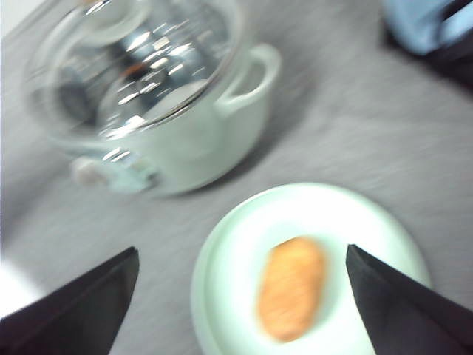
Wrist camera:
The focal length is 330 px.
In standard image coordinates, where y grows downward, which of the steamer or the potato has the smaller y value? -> The steamer.
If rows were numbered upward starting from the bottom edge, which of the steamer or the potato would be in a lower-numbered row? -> The potato.
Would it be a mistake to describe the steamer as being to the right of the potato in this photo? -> Yes.
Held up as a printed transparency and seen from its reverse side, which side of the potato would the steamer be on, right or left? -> Right.
